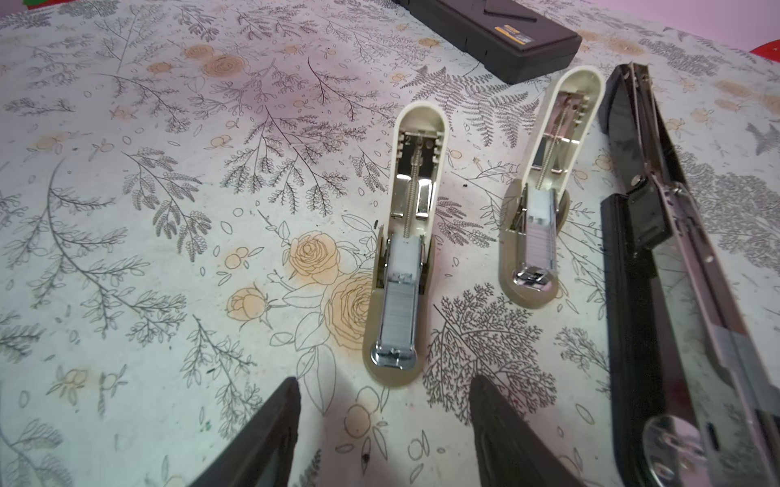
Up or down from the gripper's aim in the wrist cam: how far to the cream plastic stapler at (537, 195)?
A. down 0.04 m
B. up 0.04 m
B. up 0.04 m
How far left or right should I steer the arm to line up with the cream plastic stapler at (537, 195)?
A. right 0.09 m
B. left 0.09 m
A. right 0.09 m
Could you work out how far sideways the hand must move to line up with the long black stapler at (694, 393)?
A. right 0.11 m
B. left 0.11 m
A. right 0.11 m
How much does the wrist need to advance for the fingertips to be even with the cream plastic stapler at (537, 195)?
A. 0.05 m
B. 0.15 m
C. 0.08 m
C. 0.08 m
